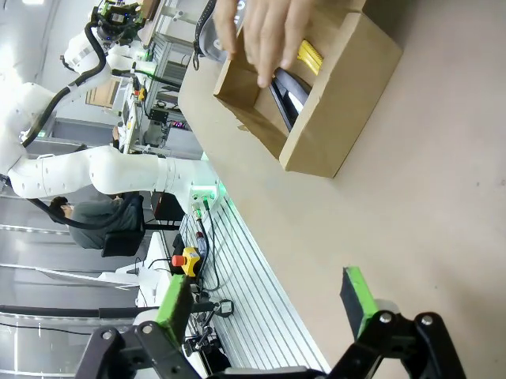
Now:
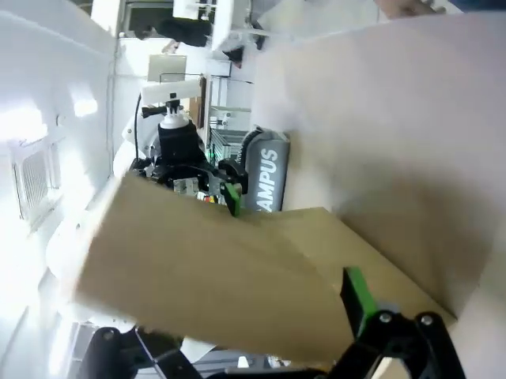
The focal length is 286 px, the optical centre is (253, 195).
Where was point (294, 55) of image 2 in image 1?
out of view
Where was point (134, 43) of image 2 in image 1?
out of view
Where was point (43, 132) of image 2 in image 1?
out of view
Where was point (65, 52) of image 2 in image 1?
out of view
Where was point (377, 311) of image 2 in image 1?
on the gripper
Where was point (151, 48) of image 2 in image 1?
out of view
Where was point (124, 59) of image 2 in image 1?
out of view
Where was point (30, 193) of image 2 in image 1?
out of view
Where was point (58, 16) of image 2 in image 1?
out of view
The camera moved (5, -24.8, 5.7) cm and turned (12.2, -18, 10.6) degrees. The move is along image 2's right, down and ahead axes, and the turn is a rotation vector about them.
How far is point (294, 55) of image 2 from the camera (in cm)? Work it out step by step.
Same point in image 1: out of view, so can't triangulate
Depth by eye ≈ 49.8 cm
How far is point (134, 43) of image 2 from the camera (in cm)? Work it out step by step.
Same point in image 1: out of view, so can't triangulate
Depth by eye ≈ 459.4 cm
